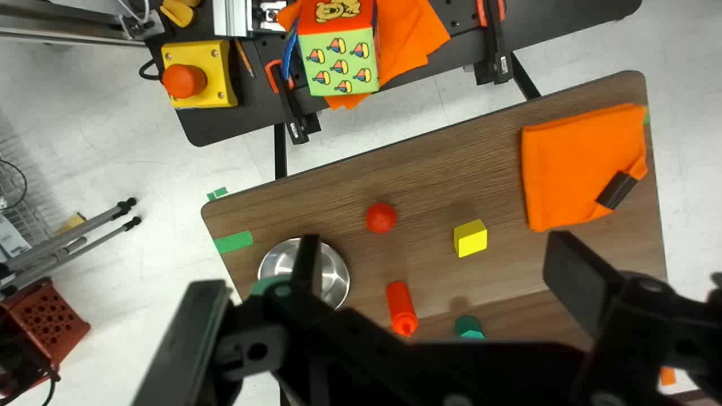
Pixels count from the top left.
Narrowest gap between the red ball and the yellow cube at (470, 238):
8 cm
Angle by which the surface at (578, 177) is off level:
1°
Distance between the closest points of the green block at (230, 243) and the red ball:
18 cm
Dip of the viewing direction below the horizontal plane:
69°
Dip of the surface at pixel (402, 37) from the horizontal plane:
4°
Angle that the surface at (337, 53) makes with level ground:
36°
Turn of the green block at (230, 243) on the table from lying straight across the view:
16°
